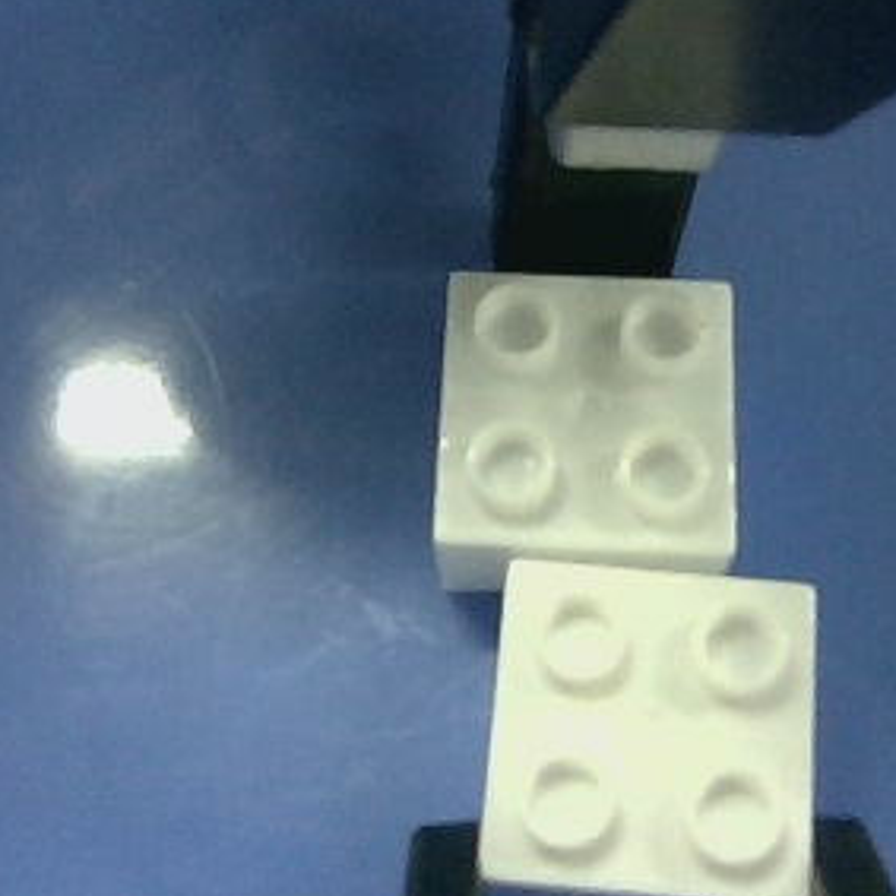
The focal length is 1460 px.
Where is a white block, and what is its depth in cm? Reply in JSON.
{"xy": [653, 688], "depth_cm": 14.5}
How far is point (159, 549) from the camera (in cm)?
17.2
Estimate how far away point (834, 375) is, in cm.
18.1
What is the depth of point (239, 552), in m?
0.172
